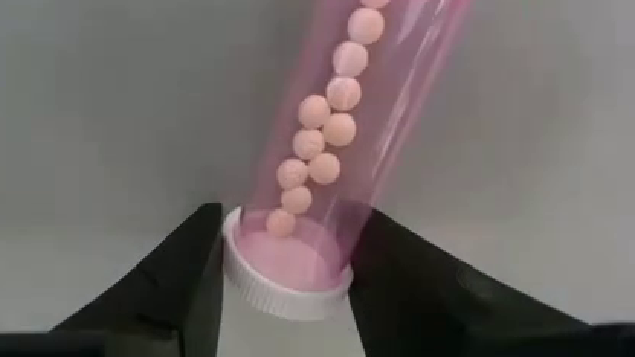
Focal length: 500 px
Less than 4.5 centimetres from the camera: is that where the surface at (626,86) is?
No
Would you say the surface at (596,37) lies more than 7.9 centimetres from where the camera is?
Yes
Distance between the surface at (596,37) and the surface at (564,241) please
No need to be exact. Write numbers in words.
Five centimetres
Report the depth value at the surface at (475,226). No need to be exact. Write numbers in words.
Twelve centimetres
the camera and the surface at (564,241) more than 7 centimetres apart?
Yes
Tell me how far into the scene the surface at (81,290) sits, measured from the camera. No need to be exact. Write numbers in words.
Eleven centimetres
Taking depth into account, what's the distance between the surface at (626,86) and the surface at (551,278)? No need to be exact. Write numbers in words.
Five centimetres
